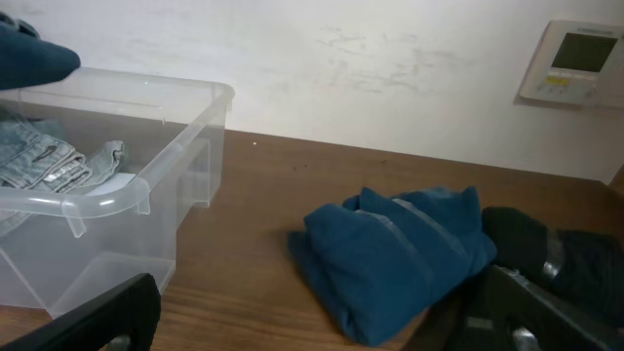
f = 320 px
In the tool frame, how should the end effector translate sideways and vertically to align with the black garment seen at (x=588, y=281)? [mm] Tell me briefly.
You'd move 286 millimetres to the right and 163 millimetres down.

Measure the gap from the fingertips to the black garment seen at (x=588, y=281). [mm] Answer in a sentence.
From the end effector fingertips to the black garment seen at (x=588, y=281) it is 374 millimetres.

